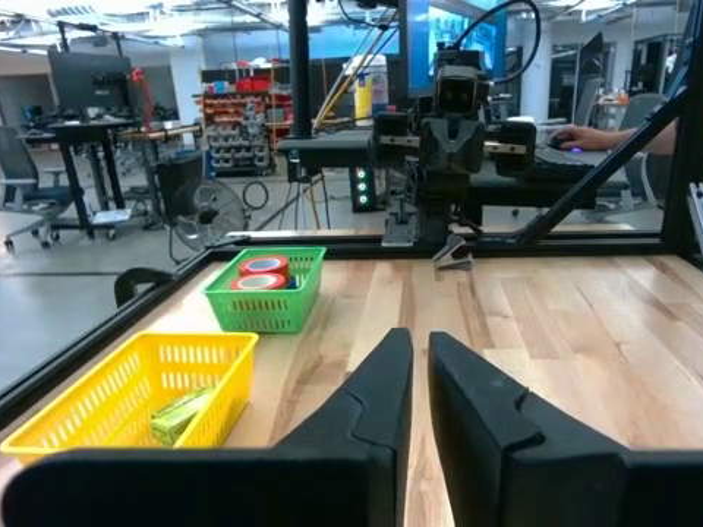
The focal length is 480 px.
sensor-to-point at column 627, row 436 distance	0.35 metres
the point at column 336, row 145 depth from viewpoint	1.02 metres
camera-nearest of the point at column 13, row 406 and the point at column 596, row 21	the point at column 13, row 406
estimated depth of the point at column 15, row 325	2.33 metres
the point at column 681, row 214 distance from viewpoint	0.67 metres
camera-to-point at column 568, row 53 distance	3.58 metres
